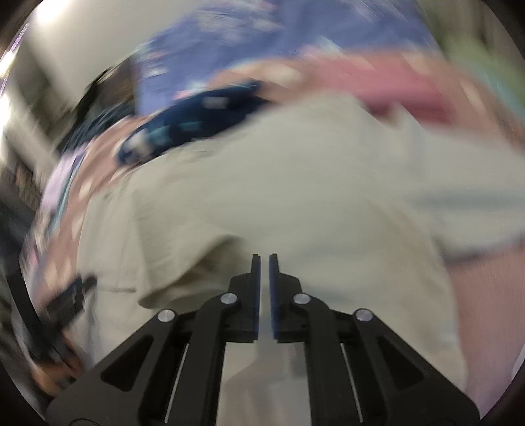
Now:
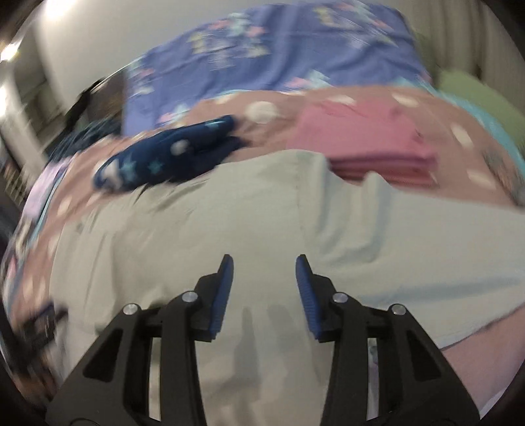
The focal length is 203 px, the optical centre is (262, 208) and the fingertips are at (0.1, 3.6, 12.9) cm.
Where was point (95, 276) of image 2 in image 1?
[129, 237]
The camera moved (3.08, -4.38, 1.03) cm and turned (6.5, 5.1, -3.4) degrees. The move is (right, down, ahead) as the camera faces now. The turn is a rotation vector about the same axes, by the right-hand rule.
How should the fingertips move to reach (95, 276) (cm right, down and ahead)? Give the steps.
Same point in image 1: (129, 237)
Lens distortion: too large to triangulate
Depth by eye ≈ 18.9 cm
Right of the camera ≈ -22.4 cm
Down from the camera ≈ 9.1 cm
From the fingertips = (right, down, depth) − fingertips = (-22.4, 9.1, 18.9) − (0.1, 3.6, 12.9) = (-22.5, 5.5, 6.0) cm
Would closing now pinch that exact spot? no
